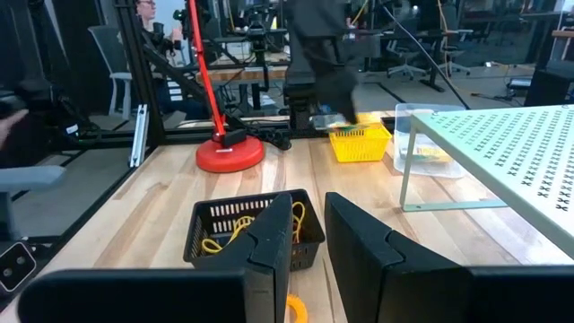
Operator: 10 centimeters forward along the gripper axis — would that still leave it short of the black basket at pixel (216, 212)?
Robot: Yep
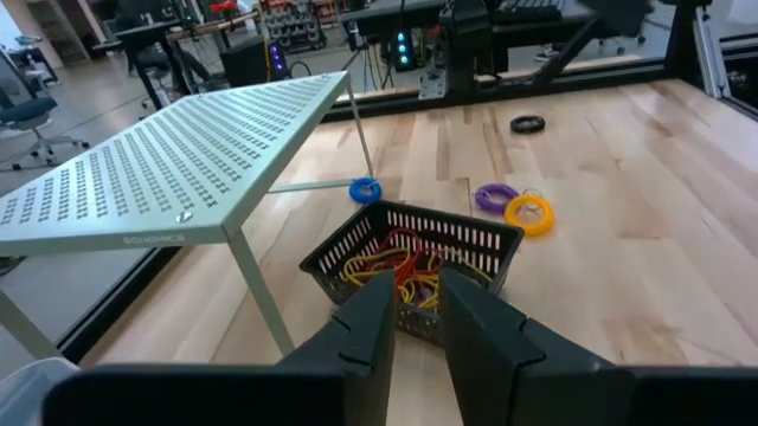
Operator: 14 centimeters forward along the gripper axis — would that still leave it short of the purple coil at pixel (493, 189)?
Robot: Yep
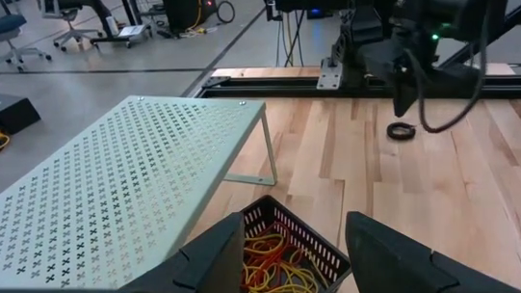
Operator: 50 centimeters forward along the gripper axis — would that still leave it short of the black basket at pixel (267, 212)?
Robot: Nope
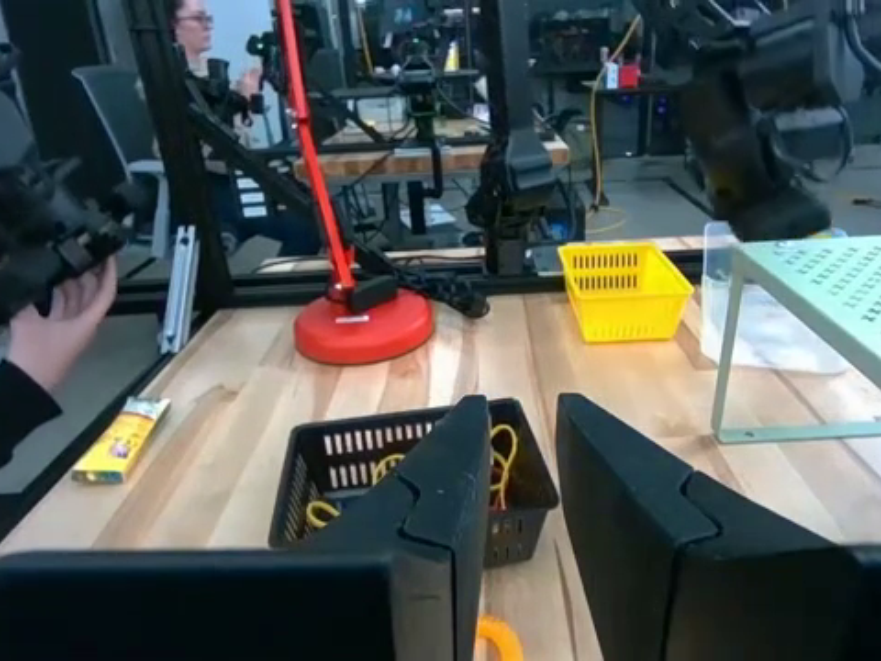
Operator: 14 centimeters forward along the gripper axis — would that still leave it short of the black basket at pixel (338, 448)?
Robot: Yep
